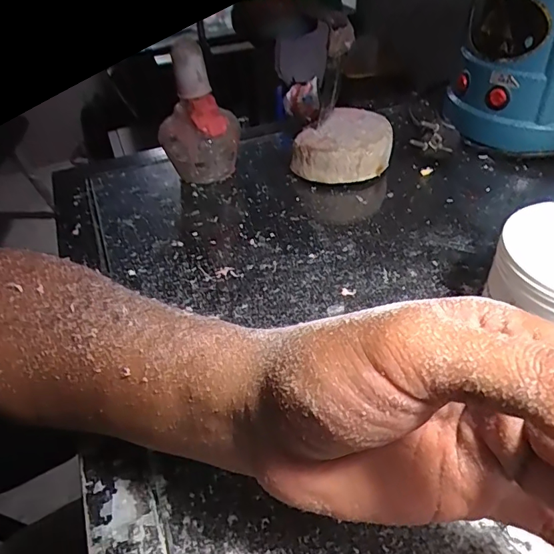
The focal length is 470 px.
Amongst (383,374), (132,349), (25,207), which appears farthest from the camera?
(25,207)

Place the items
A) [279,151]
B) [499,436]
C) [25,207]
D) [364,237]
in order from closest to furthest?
[499,436] < [364,237] < [279,151] < [25,207]

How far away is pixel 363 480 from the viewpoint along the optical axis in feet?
0.51

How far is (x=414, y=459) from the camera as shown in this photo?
0.16 meters

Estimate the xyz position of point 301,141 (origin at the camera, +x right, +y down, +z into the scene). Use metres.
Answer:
(0.021, -0.119, 0.408)

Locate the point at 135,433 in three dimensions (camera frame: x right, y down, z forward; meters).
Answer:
(-0.061, 0.068, 0.201)

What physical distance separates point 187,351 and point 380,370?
8.2 cm

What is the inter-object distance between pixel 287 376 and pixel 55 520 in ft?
1.48

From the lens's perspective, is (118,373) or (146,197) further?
(146,197)

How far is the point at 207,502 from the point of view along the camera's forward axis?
22.2 cm

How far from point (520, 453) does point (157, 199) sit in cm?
36.6

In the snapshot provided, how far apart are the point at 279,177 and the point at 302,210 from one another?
0.06 metres

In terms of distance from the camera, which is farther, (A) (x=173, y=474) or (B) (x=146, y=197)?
(B) (x=146, y=197)

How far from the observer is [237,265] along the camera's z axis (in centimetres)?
34.6

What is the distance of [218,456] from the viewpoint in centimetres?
17.9

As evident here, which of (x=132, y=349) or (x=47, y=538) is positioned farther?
(x=47, y=538)

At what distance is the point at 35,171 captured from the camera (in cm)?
195.6

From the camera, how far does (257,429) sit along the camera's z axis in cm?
15.5

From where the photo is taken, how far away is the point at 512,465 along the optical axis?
0.485ft

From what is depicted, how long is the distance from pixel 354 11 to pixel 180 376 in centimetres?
93.5

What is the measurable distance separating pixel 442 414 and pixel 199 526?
127 millimetres

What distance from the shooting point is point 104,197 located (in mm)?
459

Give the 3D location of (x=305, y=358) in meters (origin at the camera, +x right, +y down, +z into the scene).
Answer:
(0.008, 0.024, 0.139)
